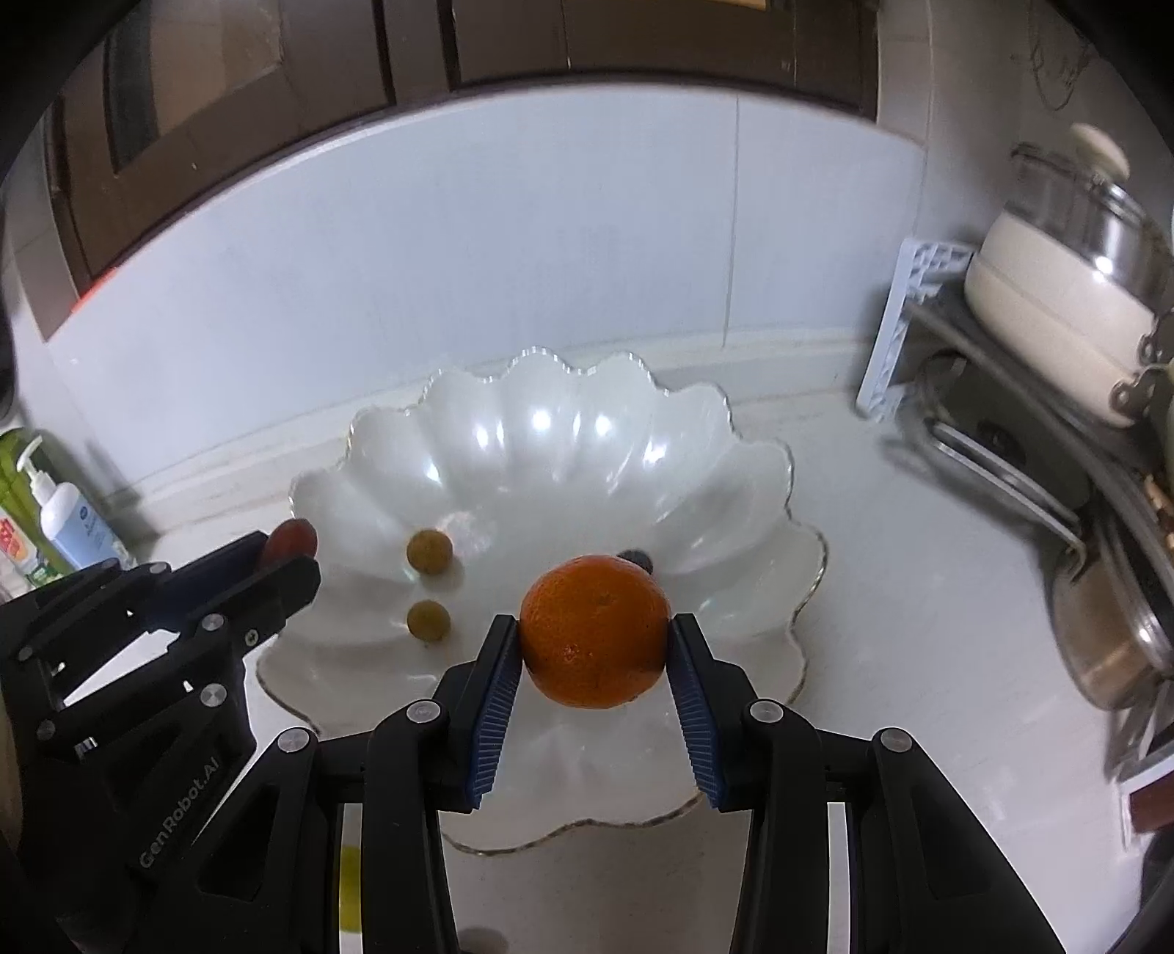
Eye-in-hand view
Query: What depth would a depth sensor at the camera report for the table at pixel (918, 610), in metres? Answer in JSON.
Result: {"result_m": 0.226}
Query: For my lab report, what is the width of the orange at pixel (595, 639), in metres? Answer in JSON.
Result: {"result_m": 0.039}
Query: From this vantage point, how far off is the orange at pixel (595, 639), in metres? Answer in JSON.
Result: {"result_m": 0.110}
